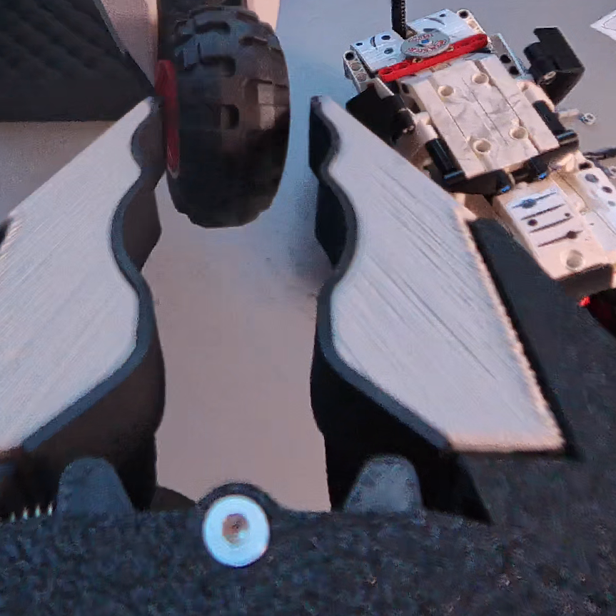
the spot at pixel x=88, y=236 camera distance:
8.8 cm
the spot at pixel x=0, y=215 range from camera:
28.1 cm
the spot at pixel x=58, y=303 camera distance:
7.8 cm
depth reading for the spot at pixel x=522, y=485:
6.9 cm
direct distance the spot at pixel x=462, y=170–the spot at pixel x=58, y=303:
19.8 cm
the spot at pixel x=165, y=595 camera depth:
5.4 cm
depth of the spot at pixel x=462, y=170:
24.0 cm
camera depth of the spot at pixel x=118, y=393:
7.1 cm
